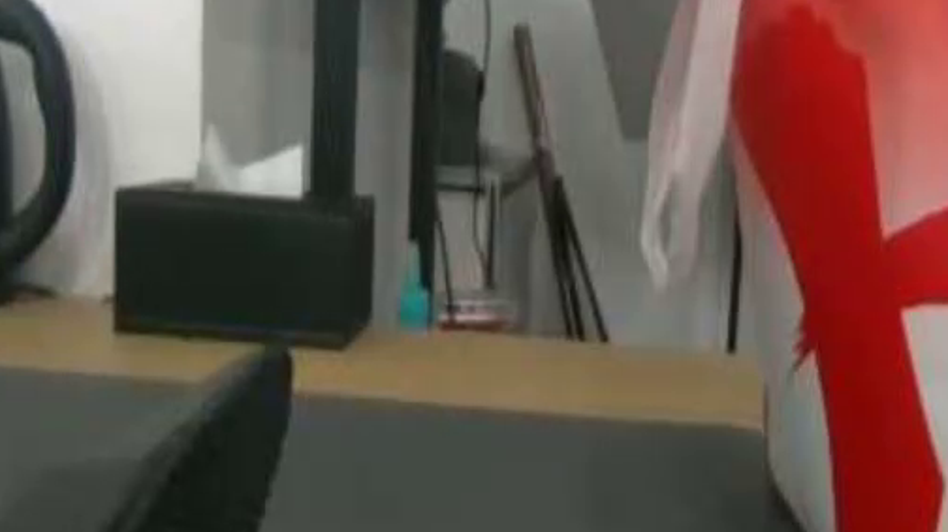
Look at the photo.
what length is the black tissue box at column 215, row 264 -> 21.6 cm
